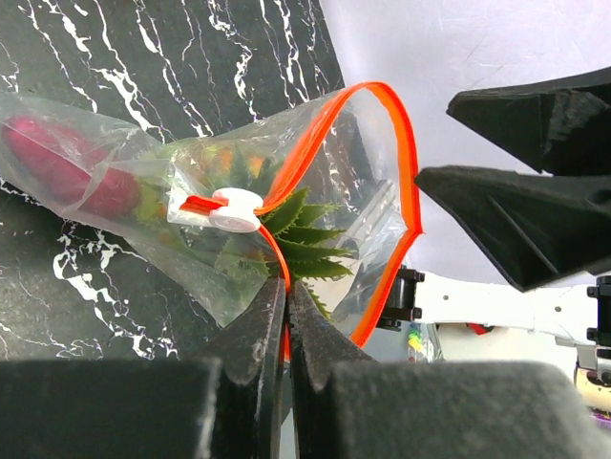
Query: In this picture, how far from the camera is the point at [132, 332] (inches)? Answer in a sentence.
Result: Seen from the camera, the point at [132, 332] lies at a depth of 14.7 inches.
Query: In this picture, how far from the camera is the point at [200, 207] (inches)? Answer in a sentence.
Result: Seen from the camera, the point at [200, 207] lies at a depth of 6.0 inches.
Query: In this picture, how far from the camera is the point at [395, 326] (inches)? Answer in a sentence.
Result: Seen from the camera, the point at [395, 326] lies at a depth of 21.8 inches.
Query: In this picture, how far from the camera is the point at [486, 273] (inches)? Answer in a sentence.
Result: Seen from the camera, the point at [486, 273] lies at a depth of 32.7 inches.
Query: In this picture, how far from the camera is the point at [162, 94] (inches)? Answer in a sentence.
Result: Seen from the camera, the point at [162, 94] lies at a depth of 16.0 inches.
